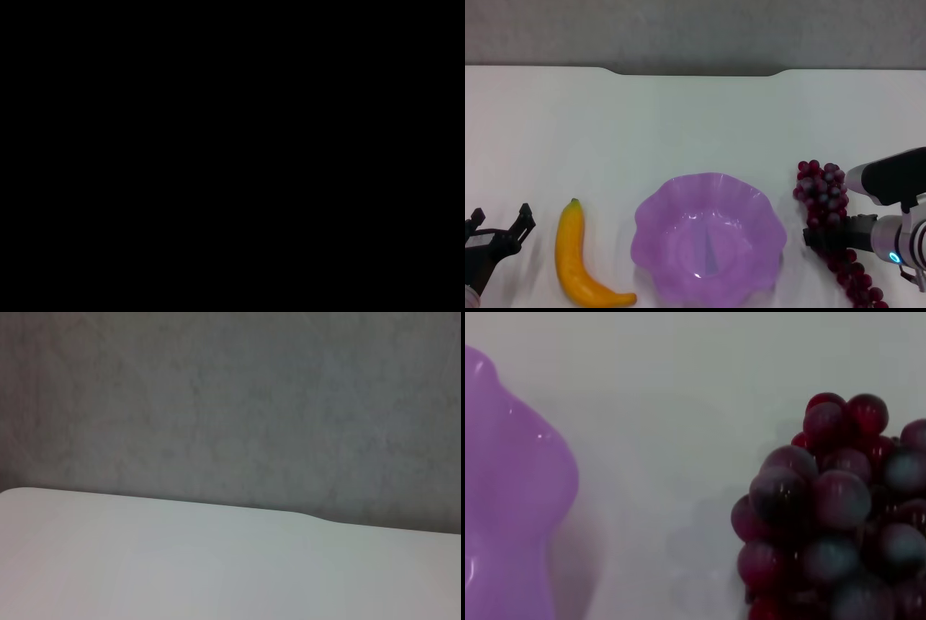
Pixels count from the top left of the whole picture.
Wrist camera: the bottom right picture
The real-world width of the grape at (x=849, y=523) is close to two centimetres.
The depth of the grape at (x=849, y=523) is eighteen centimetres.
